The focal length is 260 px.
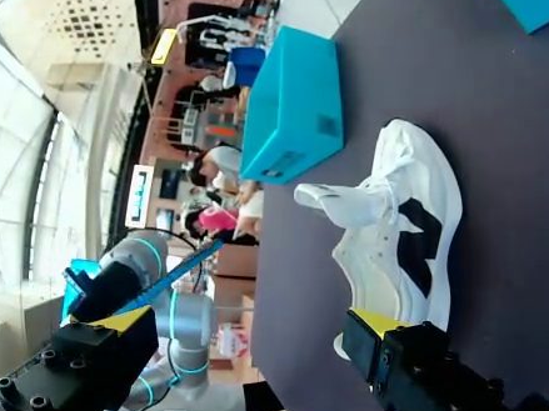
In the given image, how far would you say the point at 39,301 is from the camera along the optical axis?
344.4cm

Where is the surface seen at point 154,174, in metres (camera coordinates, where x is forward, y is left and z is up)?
(6.100, 2.992, 0.810)

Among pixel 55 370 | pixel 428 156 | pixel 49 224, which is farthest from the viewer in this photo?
pixel 49 224

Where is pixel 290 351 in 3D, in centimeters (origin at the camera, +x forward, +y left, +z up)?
(60.2, -4.8, -37.4)

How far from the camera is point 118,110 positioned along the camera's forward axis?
18.304ft

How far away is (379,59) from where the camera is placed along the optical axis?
1.299 feet

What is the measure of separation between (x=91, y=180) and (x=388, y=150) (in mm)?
6386

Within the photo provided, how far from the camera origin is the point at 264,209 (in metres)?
1.021

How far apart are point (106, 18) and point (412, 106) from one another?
265.88 inches

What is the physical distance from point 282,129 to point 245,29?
195.95 inches

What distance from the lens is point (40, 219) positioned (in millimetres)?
4134

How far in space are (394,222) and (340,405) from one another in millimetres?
355

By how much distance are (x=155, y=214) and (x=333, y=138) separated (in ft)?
20.519

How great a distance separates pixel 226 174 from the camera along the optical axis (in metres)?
2.107

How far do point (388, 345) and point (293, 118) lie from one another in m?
0.454

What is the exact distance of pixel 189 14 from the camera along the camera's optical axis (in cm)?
501.4

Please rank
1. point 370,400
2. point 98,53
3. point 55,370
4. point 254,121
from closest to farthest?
point 55,370
point 370,400
point 254,121
point 98,53

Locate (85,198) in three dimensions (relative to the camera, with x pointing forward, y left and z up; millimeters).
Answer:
(4821, 4215, 213)

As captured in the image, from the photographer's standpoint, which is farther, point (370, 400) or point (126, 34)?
point (126, 34)

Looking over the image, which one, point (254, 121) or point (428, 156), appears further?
point (254, 121)

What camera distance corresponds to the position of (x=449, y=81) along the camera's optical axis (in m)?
0.254

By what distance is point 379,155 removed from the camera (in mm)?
309

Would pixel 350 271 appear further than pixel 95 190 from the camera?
No
